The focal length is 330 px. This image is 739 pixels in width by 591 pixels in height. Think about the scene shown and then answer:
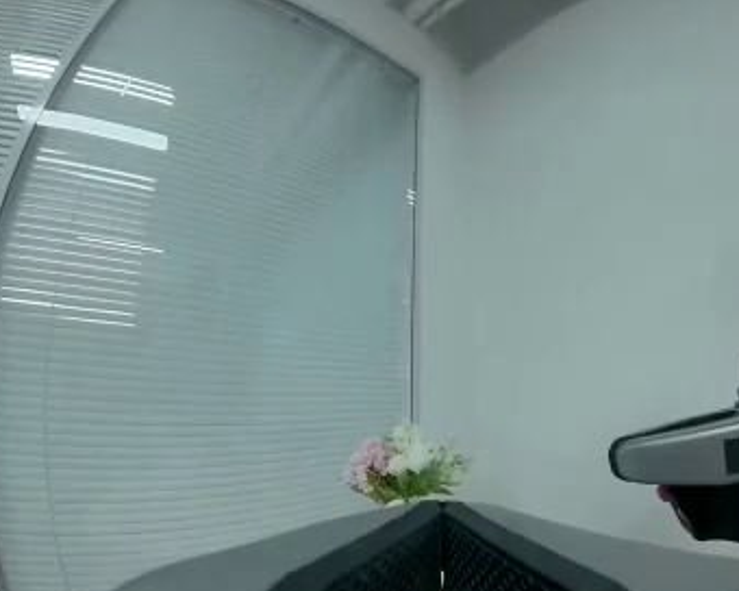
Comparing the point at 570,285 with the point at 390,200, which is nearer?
the point at 570,285

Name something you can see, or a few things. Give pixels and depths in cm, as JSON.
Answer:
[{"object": "flowers", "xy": [405, 470], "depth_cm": 51.6}]

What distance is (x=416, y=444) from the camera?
1.754ft

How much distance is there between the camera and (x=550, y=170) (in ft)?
3.41

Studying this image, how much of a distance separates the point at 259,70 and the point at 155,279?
0.68m

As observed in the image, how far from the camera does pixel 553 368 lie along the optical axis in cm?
88.1

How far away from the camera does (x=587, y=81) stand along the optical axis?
0.99 m

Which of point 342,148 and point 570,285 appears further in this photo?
point 342,148

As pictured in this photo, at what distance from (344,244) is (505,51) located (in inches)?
51.92

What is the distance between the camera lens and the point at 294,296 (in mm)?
861

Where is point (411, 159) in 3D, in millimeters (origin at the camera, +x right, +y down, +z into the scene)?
(143, -507, 1188)

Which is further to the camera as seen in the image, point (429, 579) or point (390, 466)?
point (390, 466)

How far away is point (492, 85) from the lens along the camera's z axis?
1357mm

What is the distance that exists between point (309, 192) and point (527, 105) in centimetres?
96.9

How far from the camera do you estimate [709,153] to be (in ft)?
2.06

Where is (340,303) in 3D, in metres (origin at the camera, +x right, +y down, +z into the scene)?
(-0.082, 0.020, 0.925)

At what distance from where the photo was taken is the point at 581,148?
38.05 inches

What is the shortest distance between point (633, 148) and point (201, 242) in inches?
50.21
